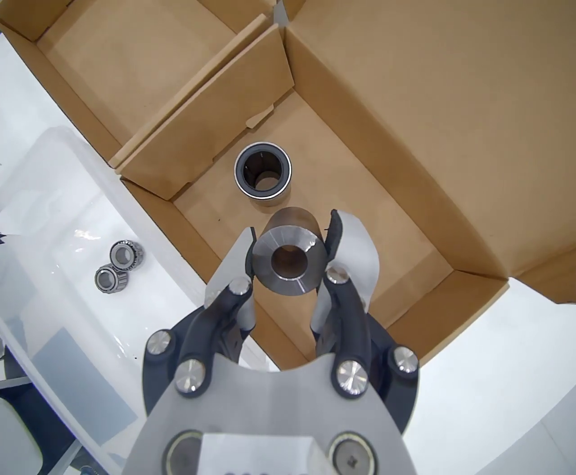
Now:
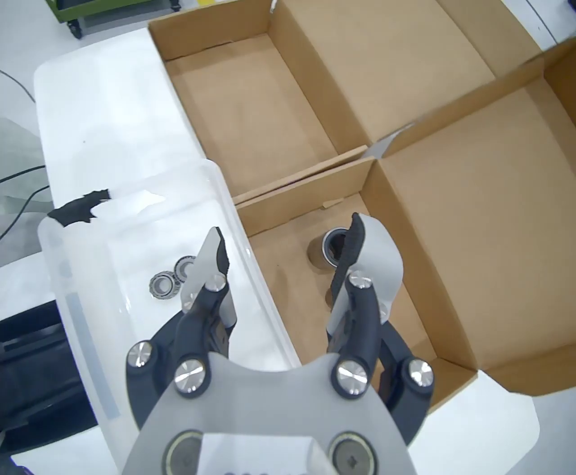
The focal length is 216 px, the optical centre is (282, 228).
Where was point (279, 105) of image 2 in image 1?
[161, 22]
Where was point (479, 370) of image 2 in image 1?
[511, 278]
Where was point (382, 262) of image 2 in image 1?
moved
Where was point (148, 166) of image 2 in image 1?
[55, 161]
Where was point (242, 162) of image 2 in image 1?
[140, 112]
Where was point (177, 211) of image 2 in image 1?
[97, 197]
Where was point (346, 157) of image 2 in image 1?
[240, 40]
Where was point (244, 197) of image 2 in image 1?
[123, 154]
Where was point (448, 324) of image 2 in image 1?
[454, 227]
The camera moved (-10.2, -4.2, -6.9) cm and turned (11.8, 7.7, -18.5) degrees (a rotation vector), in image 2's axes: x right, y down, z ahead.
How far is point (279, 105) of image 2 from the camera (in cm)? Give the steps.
Match in image 1: (161, 22)
Lens distortion: too large to triangulate
Depth by eye ≈ 36.0 cm
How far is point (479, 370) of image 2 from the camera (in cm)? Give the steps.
Match in image 1: (511, 278)
Lens distortion: too large to triangulate
Depth by eye ≈ 24.8 cm
